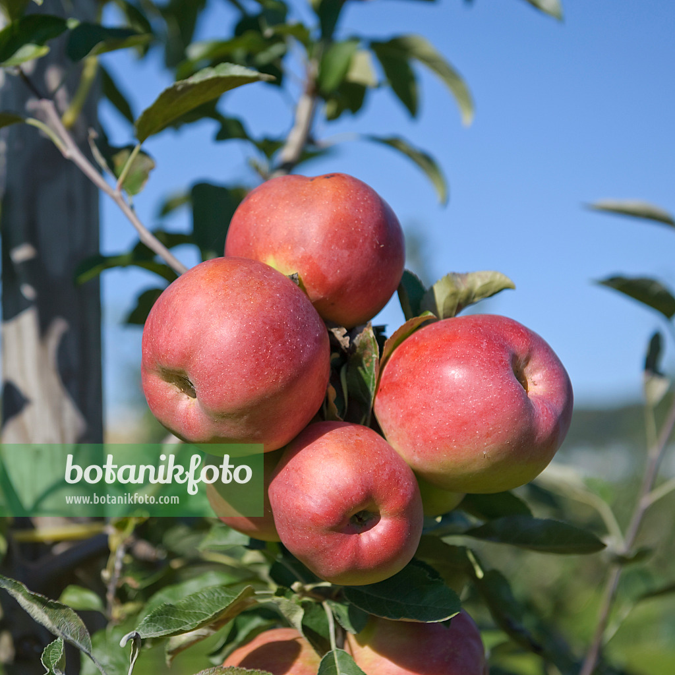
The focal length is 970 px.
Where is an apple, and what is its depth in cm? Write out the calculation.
Location: (475, 403)
Opposite edges: (376, 393), (571, 413)
Span in pixels = √((571 − 376)² + (413 − 393)²) = 196 px
True span ≈ 7.6 cm
Depth = focal length × true span / span in pixels = 970 × 7.6 / 196 = 37.6 cm
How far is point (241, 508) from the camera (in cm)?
40.0
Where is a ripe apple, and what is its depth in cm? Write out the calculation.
Location: (234, 355)
Opposite edges: (164, 290), (307, 422)
Span in pixels = √((307 − 164)² + (422 − 290)²) = 195 px
True span ≈ 7.3 cm
Depth = focal length × true span / span in pixels = 970 × 7.3 / 195 = 36.3 cm
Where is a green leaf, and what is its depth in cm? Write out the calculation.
Location: (538, 535)
Opposite edges: (465, 531), (604, 544)
Span in pixels = √((604 − 465)² + (544 − 531)²) = 140 px
True span ≈ 6.3 cm
Depth = focal length × true span / span in pixels = 970 × 6.3 / 140 = 43.6 cm
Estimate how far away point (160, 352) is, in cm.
36.2
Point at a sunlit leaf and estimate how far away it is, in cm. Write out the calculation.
Location: (192, 95)
Opposite edges: (136, 125), (250, 68)
Span in pixels = √((250 − 136)² + (125 − 68)²) = 127 px
True span ≈ 5.8 cm
Depth = focal length × true span / span in pixels = 970 × 5.8 / 127 = 44.3 cm
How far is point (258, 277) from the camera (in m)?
0.37
